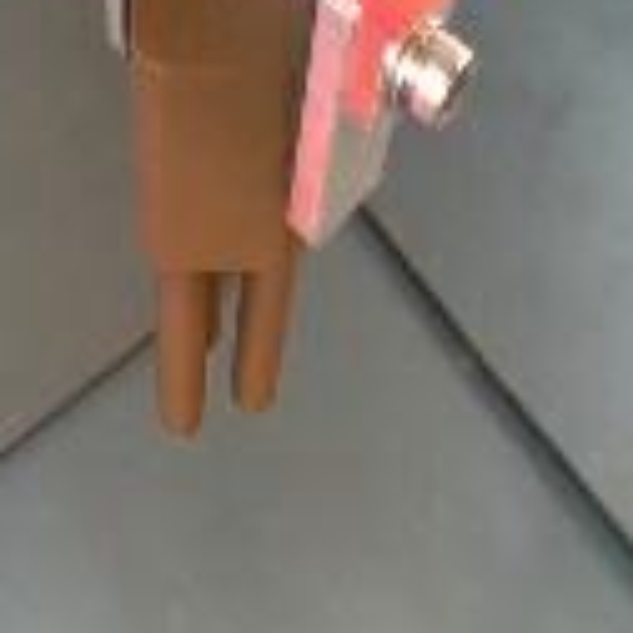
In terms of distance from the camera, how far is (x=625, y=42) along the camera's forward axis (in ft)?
1.211

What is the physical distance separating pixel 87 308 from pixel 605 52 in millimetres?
250

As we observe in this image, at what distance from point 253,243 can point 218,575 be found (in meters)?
0.218

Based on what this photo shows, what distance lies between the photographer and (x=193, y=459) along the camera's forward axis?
365 millimetres

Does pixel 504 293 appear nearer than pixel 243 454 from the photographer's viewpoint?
No

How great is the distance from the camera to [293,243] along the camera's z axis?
0.156 metres

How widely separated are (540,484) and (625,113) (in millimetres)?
132

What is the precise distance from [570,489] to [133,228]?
0.734ft

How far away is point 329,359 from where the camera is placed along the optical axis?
398 mm

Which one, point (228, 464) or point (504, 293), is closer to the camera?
point (228, 464)

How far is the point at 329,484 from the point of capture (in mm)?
372

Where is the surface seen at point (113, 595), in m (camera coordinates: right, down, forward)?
(-0.088, 0.090, 0.335)

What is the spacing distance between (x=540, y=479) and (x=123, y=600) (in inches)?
7.76

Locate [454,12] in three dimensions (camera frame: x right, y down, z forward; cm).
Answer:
(6.7, -11.4, 40.0)

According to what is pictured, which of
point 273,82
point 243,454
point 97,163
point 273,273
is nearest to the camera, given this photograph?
point 273,82

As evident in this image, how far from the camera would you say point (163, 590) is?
0.340 meters

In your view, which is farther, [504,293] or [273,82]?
[504,293]

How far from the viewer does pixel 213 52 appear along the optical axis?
0.128m

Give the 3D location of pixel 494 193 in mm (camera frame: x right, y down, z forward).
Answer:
(84, -45, 397)

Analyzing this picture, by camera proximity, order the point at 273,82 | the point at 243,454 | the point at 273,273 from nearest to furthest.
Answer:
1. the point at 273,82
2. the point at 273,273
3. the point at 243,454

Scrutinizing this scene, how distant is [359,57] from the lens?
0.113m

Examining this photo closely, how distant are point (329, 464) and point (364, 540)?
0.030 m

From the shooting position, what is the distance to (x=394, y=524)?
0.371 meters
